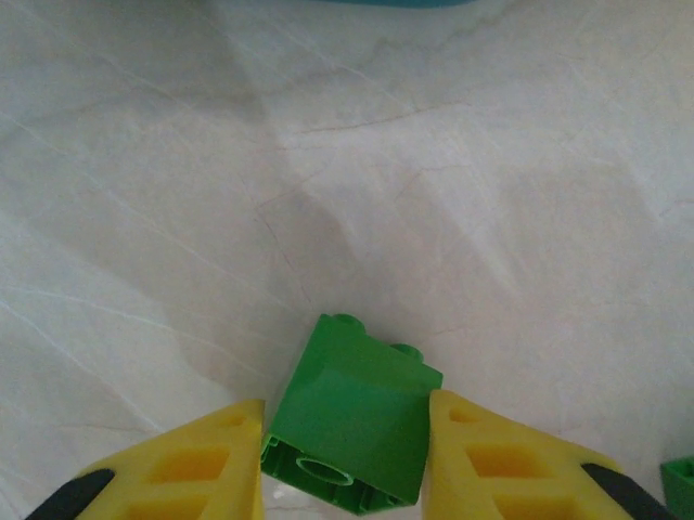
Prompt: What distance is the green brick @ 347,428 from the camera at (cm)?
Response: Looks like 8.2 centimeters.

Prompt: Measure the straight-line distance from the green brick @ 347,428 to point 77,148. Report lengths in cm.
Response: 9.0 centimeters or so.

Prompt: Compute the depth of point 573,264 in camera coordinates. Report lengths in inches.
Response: About 4.4 inches.

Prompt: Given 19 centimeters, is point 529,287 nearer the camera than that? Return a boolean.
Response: true

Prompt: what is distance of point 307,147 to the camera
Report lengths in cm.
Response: About 10.5 centimeters from the camera.

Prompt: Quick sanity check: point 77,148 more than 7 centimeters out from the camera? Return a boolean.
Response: true

